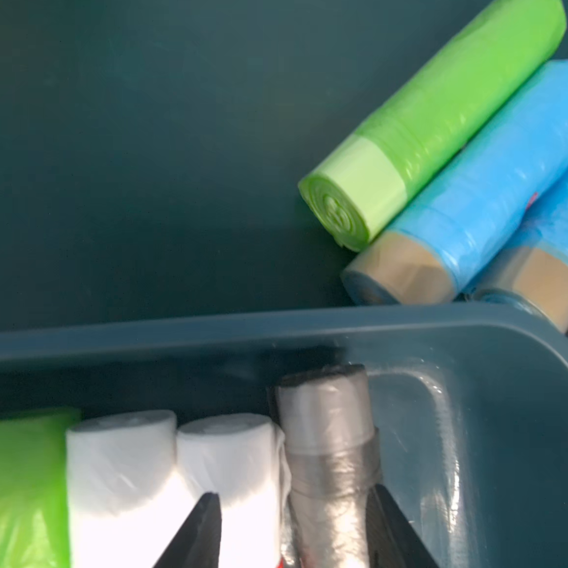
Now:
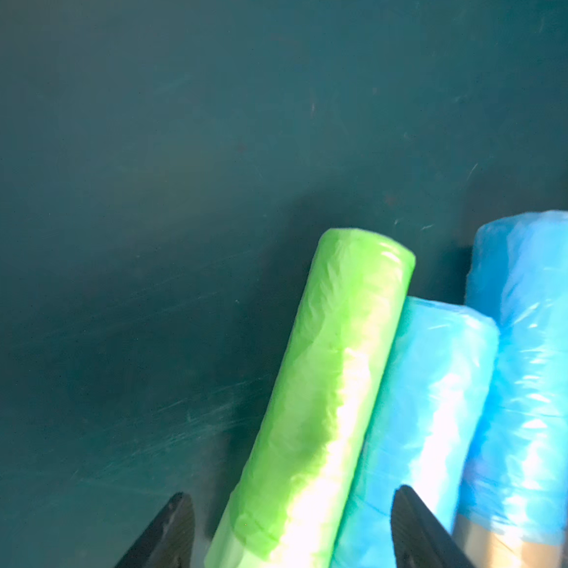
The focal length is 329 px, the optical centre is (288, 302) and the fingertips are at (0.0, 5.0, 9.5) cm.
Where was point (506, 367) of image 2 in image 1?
out of view
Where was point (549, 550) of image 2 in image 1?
out of view
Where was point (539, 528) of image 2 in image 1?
out of view
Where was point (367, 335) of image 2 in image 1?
[507, 69]
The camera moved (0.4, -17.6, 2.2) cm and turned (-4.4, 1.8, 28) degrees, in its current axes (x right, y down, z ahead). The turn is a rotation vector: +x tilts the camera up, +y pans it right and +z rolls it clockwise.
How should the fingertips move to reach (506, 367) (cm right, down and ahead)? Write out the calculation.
Match in image 1: out of view, so can't triangulate
Estimated depth: about 14.0 cm
Right of the camera: about 9.3 cm
Down from the camera: about 2.6 cm
Offset = (right, down, depth) - fingertips = (9.3, 2.6, 14.0) - (0.0, 5.0, 9.5) = (9.3, -2.4, 4.5) cm
Would the fingertips close on that exact spot? no
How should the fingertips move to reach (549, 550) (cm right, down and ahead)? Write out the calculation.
Match in image 1: out of view, so can't triangulate
Estimated depth: about 13.1 cm
Right of the camera: about 10.4 cm
Down from the camera: about 9.3 cm
Offset = (right, down, depth) - fingertips = (10.4, 9.3, 13.1) - (0.0, 5.0, 9.5) = (10.4, 4.3, 3.6) cm
Would the fingertips close on that exact spot? no
